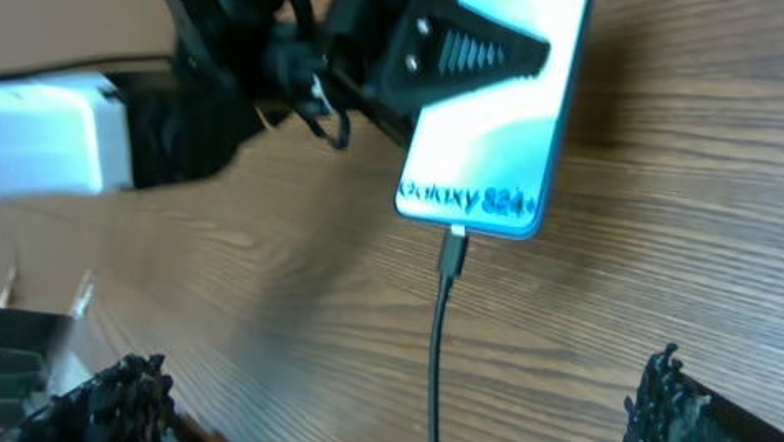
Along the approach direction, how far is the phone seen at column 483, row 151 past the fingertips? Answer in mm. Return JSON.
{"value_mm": 164}
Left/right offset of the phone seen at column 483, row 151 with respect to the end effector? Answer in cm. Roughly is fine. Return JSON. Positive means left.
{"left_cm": -3}
